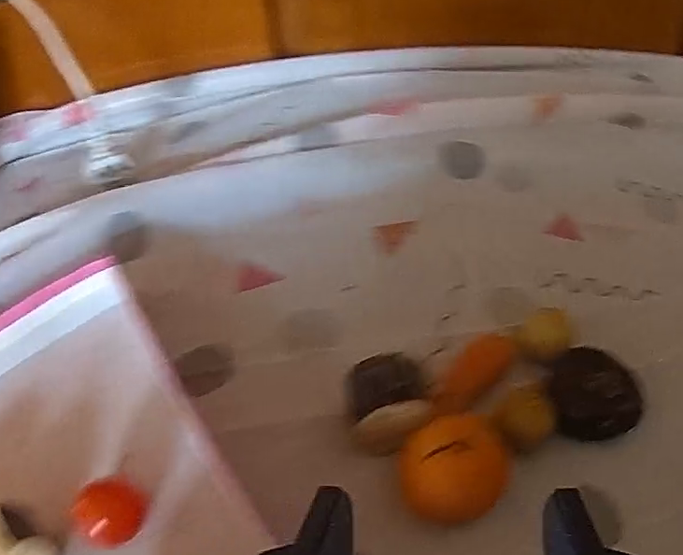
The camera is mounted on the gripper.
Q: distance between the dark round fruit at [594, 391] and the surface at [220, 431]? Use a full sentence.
The surface at [220, 431] lies at a distance from the dark round fruit at [594, 391] of about 16.4 cm.
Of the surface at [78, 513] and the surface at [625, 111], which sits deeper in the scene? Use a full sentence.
For the surface at [78, 513] versus the surface at [625, 111], the deeper object is the surface at [625, 111].
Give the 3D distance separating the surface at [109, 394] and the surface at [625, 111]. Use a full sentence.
Measured point to point, the surface at [109, 394] and the surface at [625, 111] are 39.3 cm apart.
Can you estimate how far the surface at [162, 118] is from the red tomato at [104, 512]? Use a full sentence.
The surface at [162, 118] lies at a distance from the red tomato at [104, 512] of about 35.5 cm.
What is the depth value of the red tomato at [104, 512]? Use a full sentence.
Seen from the camera, the red tomato at [104, 512] lies at a depth of 19.3 cm.
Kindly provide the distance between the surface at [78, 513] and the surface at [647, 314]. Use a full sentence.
The real-world distance between the surface at [78, 513] and the surface at [647, 314] is approximately 29.0 cm.
